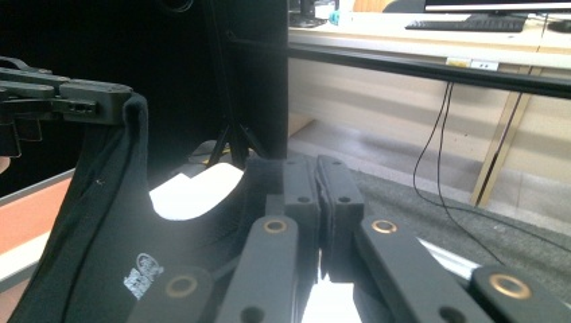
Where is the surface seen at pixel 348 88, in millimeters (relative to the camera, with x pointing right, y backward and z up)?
(317, -1469, 365)

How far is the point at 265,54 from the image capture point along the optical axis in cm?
124.6

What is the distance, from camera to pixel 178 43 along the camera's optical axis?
1371mm

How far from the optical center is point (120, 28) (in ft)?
3.842

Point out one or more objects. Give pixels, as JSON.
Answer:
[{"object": "vest", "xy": [128, 248]}]

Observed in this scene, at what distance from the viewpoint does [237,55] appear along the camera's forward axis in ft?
4.348

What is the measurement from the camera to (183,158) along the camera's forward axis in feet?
5.290

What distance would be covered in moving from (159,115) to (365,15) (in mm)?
1223

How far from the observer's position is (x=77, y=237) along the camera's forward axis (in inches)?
6.87

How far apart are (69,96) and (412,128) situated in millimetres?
1382

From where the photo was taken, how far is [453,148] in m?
1.297

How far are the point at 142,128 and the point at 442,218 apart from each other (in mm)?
1409

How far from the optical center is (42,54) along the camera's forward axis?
101.5 centimetres

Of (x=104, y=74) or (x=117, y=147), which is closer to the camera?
(x=117, y=147)

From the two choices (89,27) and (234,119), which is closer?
(89,27)

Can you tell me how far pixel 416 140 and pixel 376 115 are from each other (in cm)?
22.5

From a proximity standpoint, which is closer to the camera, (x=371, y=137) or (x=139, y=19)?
(x=139, y=19)

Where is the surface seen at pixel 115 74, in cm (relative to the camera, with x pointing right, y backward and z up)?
(-70.5, -120.8, 35.8)
